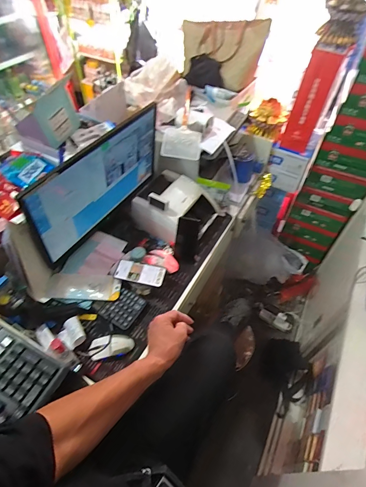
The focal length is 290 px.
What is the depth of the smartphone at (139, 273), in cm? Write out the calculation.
Edge pixels: (115, 268), (164, 278)
True span across the line of sight: about 16.0 cm
Span in the image = sqrt((164 - 115)^2 + (278 - 268)^2) = 50 px
Distance from the camera = focal length * true span / span in the image = 290 * 16.0 / 50 = 92.8 cm
